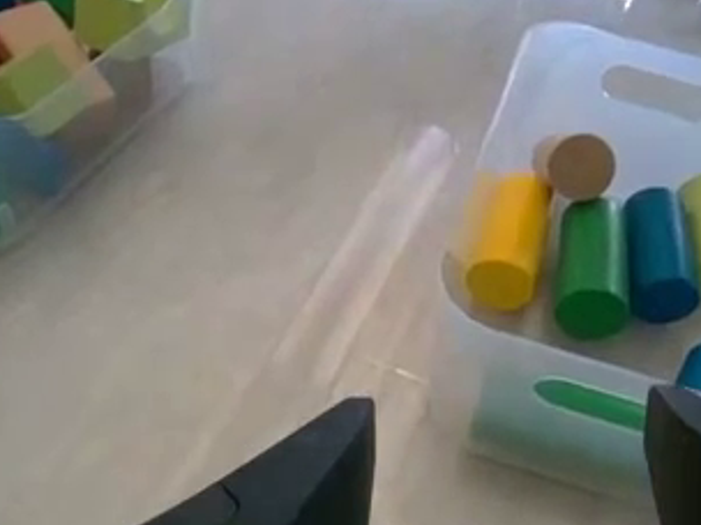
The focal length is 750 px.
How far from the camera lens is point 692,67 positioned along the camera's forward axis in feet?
1.08

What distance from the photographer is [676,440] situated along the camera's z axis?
0.292 feet

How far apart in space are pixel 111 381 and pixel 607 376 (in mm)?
185

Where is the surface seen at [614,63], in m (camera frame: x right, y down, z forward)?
(0.122, -0.092, 0.338)

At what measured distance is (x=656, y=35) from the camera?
1.654 ft

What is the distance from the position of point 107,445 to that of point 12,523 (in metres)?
0.04

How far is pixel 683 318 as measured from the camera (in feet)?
1.03

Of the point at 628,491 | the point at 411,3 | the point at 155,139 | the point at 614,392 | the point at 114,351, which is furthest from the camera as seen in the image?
the point at 411,3

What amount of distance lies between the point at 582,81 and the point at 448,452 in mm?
183

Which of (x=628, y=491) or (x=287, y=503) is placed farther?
(x=628, y=491)

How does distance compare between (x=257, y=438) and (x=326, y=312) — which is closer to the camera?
(x=257, y=438)

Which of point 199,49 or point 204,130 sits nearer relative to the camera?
point 204,130

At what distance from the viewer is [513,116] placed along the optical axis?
34.6 cm

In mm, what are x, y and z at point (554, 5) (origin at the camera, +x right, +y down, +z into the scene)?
(144, -180, 520)

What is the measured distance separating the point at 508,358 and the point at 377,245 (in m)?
0.14

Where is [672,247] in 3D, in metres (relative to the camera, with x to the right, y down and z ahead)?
(0.140, -0.007, 0.313)

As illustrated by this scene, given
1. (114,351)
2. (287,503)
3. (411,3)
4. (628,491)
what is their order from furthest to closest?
(411,3) > (114,351) > (628,491) > (287,503)

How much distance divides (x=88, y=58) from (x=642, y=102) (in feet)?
0.84

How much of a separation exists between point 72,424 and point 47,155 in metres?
0.12

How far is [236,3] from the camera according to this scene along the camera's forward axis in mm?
490

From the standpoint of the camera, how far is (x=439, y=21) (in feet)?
1.62

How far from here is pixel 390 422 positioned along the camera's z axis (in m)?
0.29

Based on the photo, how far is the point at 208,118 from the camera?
40.9cm
